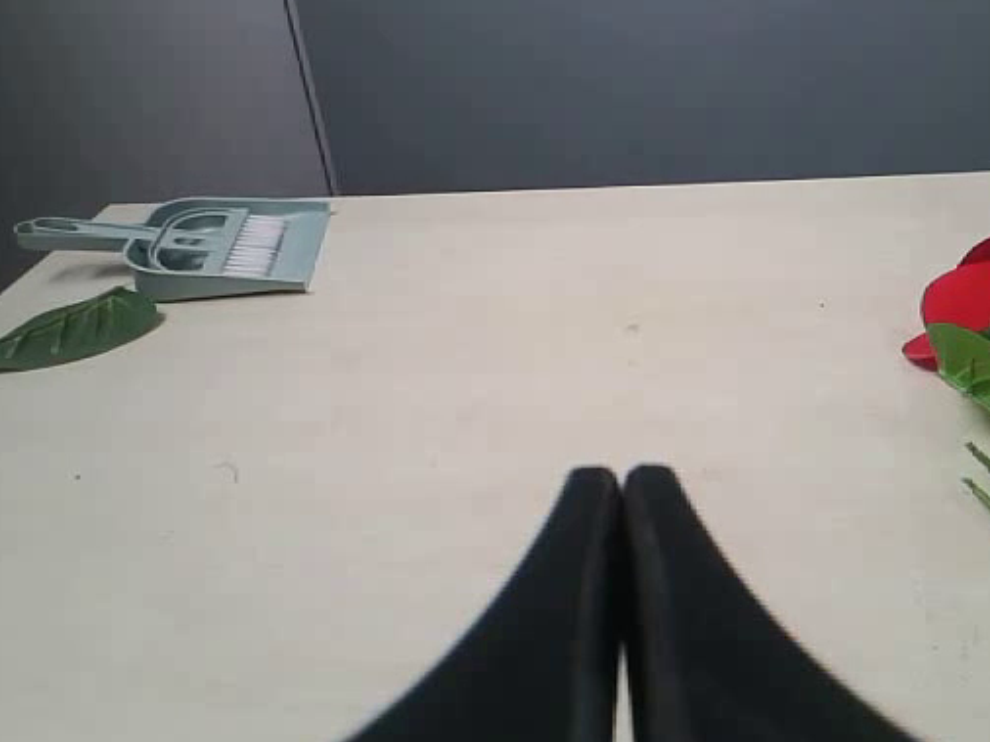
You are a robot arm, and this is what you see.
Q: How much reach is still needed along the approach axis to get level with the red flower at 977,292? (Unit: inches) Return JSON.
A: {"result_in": 13.1}
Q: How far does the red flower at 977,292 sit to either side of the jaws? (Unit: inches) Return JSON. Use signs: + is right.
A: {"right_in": 6.9}
